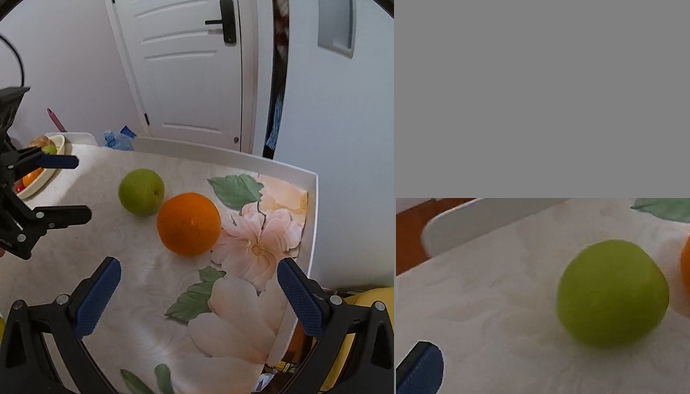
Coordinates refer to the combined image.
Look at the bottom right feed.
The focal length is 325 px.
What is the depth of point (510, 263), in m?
0.195
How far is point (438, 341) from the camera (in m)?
0.164
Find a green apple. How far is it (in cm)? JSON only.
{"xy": [613, 292], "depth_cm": 14.1}
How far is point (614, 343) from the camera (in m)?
0.151
